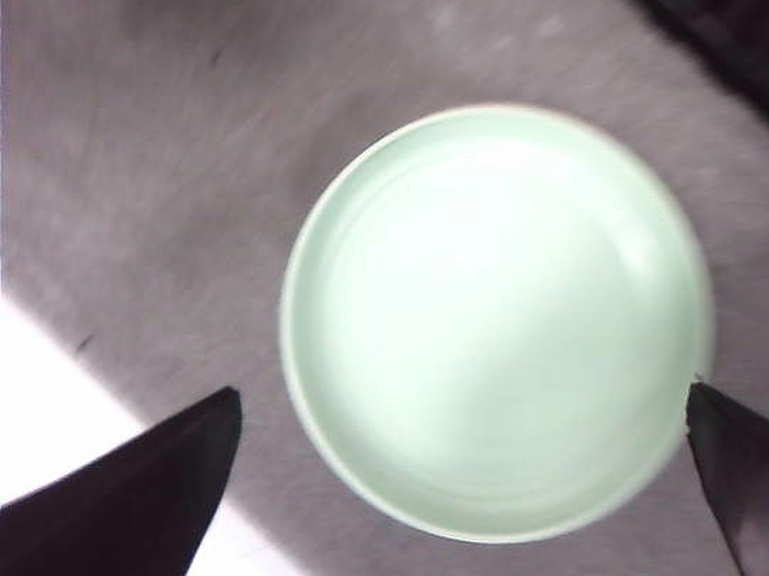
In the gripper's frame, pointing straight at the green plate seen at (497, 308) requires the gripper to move down.
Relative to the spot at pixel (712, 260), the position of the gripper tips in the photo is lower.
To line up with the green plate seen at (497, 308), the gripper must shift right.
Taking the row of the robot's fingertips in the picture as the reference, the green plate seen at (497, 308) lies above it.
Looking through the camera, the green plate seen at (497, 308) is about 12.9 in away.
